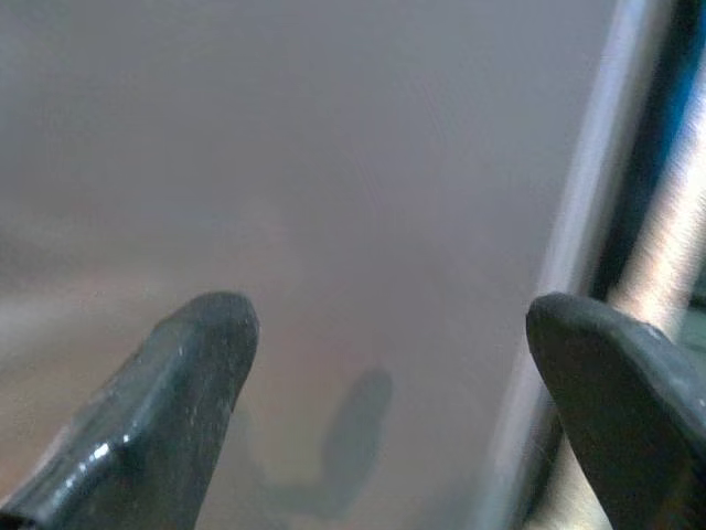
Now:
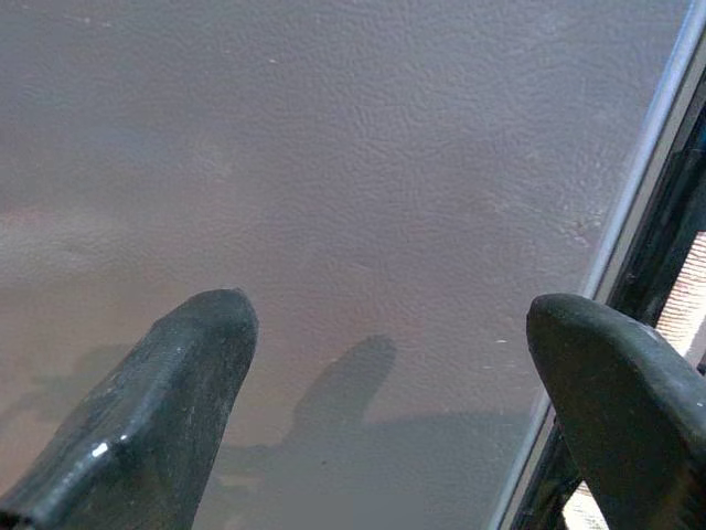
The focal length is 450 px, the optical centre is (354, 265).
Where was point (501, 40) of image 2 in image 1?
[416, 152]
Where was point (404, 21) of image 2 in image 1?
[346, 140]
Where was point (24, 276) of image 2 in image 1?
[81, 327]
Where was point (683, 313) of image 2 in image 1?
hidden
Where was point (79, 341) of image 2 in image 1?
hidden
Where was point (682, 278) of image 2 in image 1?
hidden
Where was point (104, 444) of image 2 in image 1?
on the gripper
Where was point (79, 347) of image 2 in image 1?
hidden
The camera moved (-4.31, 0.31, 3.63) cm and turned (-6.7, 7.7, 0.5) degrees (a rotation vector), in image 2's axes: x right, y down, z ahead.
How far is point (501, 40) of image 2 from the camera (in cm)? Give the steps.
Same point in image 1: (416, 152)
Lens distortion: small
Without the rotation = (416, 152) rotated by (6.7, -7.7, -0.5) degrees = (355, 95)
Disparity in x = 355 - 501 = -146 px
Pixels from centre = 355 - 354 = 1 px
Depth = (focal length * move right - pixels from centre * move ahead) / disparity = (450 * (-4.31) - 1 * 3.63) / (-146) = (-1939.5 - 3.63) / (-146) = -1943.13 / (-146) = 13.3 cm
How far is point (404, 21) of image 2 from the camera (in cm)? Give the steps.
Same point in image 1: (346, 140)
Lens distortion: small
Without the rotation = (346, 140) rotated by (6.7, -7.7, -0.5) degrees = (282, 80)
Disparity in x = 282 - 404 = -122 px
Pixels from centre = 282 - 354 = -72 px
Depth = (focal length * move right - pixels from centre * move ahead) / disparity = (450 * (-4.31) - (-72) * 3.63) / (-122) = (-1939.5 - (-261.36)) / (-122) = -1678.14 / (-122) = 13.8 cm
